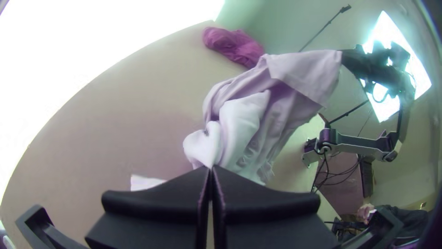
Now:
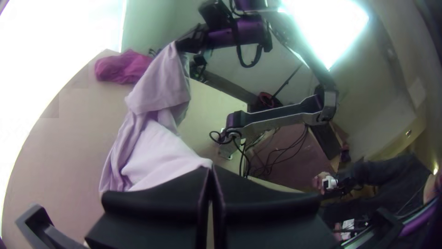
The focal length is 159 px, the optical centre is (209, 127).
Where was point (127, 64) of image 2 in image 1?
[241, 44]
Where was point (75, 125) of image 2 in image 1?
[179, 82]
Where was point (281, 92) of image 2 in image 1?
[336, 121]
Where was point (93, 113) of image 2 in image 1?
[202, 78]
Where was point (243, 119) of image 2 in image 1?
[337, 138]
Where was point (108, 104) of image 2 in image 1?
[219, 75]
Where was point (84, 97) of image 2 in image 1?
[191, 57]
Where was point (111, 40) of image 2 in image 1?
[209, 13]
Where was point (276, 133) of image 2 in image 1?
[333, 158]
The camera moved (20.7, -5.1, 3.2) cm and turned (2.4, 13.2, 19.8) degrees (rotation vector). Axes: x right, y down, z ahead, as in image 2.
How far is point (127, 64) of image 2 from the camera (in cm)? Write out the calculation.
In image 1: (241, 44)
Lens distortion: too large to triangulate
Depth by eye: about 53.6 cm
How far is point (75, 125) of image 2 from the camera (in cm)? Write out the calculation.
In image 1: (179, 82)
Lens distortion: too large to triangulate
Depth by eye: about 36.6 cm
